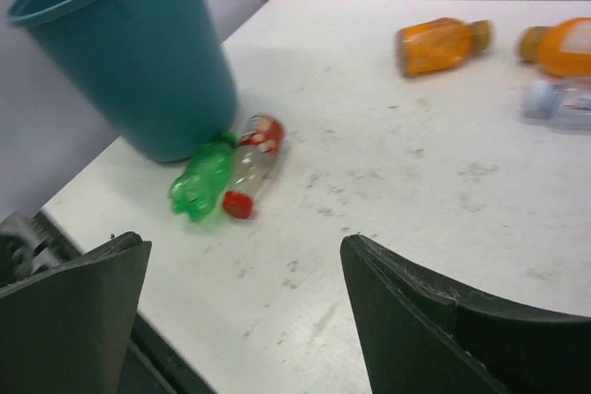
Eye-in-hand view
**Sorting the image centre and the green bottle at pixel 198,186 by x descending, which comes first, the object or the centre?**
the centre

**If this photo were turned upside down, would the white cap at pixel 541,86 show up to the right or left of the green bottle at pixel 198,186?**
left

**If the image were displayed upside down on a monitor, which of the green bottle at pixel 198,186 or the white cap at pixel 541,86 would a viewer see further up the screen?**
the green bottle

